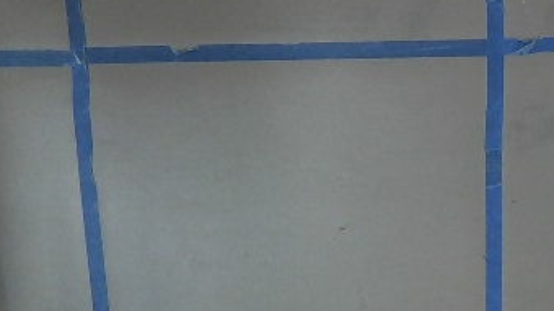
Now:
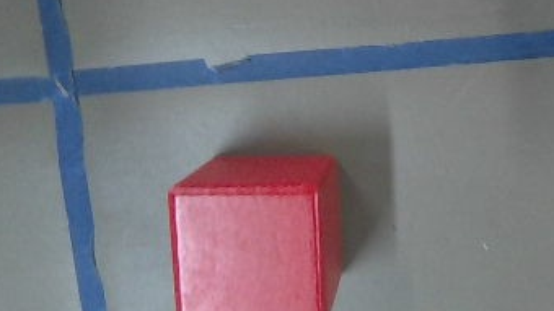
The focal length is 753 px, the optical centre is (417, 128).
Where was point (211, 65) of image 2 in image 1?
[173, 49]
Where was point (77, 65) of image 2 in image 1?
[88, 44]
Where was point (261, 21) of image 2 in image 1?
[207, 24]
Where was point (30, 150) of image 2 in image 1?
[54, 96]
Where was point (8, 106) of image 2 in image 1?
[42, 67]
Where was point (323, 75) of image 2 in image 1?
[245, 60]
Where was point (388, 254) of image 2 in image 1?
[282, 177]
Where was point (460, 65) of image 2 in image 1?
[332, 59]
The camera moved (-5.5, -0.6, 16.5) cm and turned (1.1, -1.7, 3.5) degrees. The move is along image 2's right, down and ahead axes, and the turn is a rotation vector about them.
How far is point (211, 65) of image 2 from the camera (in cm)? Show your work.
Same point in image 1: (173, 49)
Lens distortion: small
Corrected for the turn = (173, 49) rotated by (-1.1, 1.7, -3.5) degrees = (194, 78)
Disparity in x = 194 - 211 = -17 px
Pixels from centre = 194 - 417 = -223 px
Depth = (focal length · move right - pixels from centre · move ahead) / disparity = (753 · (-5.5) - (-223) · 16.5) / (-17) = (-4141.5 - (-3679.5)) / (-17) = -462 / (-17) = 27.2 cm
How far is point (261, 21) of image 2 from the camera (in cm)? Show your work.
Same point in image 1: (207, 24)
Lens distortion: small
Corrected for the turn = (207, 24) rotated by (-1.1, 1.7, -3.5) degrees = (226, 52)
Disparity in x = 226 - 261 = -35 px
Pixels from centre = 226 - 417 = -191 px
Depth = (focal length · move right - pixels from centre · move ahead) / disparity = (753 · (-5.5) - (-191) · 16.5) / (-35) = (-4141.5 - (-3151.5)) / (-35) = -990 / (-35) = 28.3 cm
